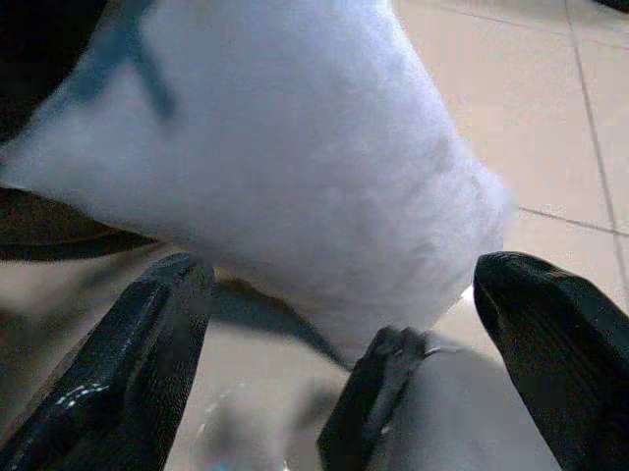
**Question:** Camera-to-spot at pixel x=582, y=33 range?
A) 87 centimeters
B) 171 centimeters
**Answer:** A

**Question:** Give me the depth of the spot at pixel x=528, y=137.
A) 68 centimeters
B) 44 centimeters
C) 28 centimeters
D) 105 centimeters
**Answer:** A

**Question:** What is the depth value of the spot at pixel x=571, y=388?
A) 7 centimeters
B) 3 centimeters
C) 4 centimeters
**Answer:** A

